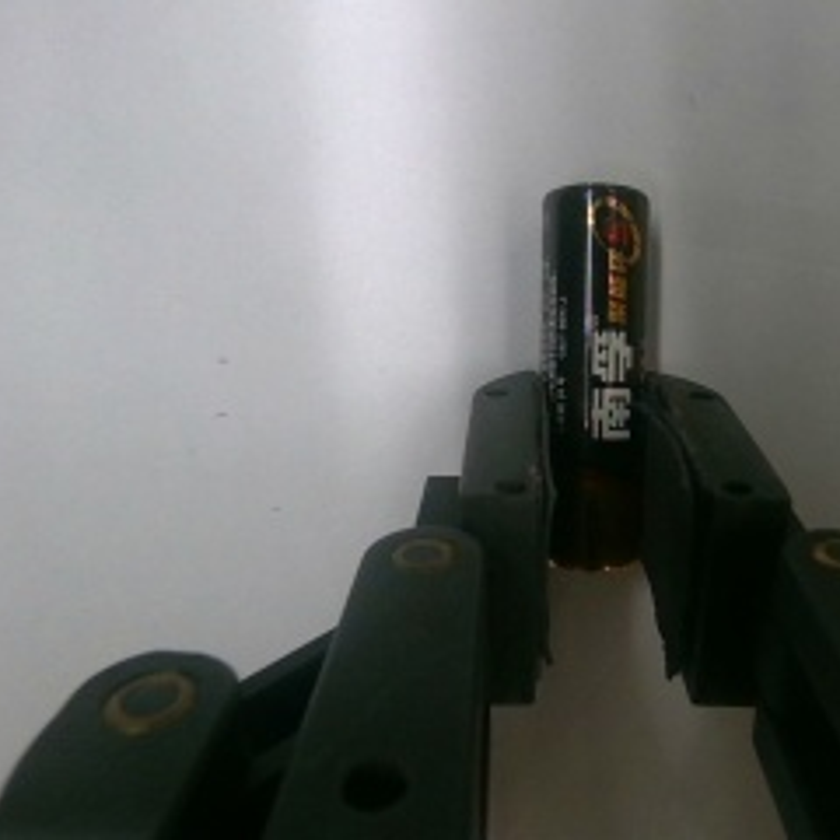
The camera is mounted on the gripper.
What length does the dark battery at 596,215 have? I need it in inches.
1.7 inches

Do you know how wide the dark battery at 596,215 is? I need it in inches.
0.4 inches

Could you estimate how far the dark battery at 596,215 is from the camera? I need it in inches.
3.3 inches

